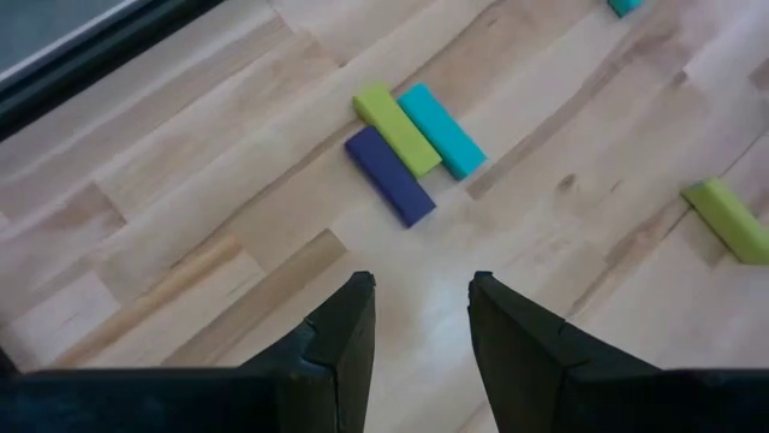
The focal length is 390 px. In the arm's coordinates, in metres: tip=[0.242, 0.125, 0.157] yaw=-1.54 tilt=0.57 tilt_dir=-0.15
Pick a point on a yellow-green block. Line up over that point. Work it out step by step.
Yellow-green block: pixel (377, 107)
Spot straight below the gripper: (375, 296)
Gap right in the image ~ -0.001 m
Gap up in the image ~ 0.133 m
Image right, in the arm's axes = (cos(yaw), sin(yaw)) = (cos(-1.54), sin(-1.54)) = (0.031, -1.000)
Image up, in the arm's axes = (-sin(yaw), cos(yaw)) = (1.000, 0.031)
Move = gap right * image right + gap up * image up = -0.001 * (0.031, -1.000) + 0.133 * (1.000, 0.031) = (0.133, 0.005) m
New position = tip + move = (0.242, 0.125) + (0.133, 0.005) = (0.375, 0.130) m
Distance to move = sqrt(0.133**2 + 0.005**2) = 0.133 m
Lined up to begin with (within 0.02 m)? 0.133 >= 0.02, so no
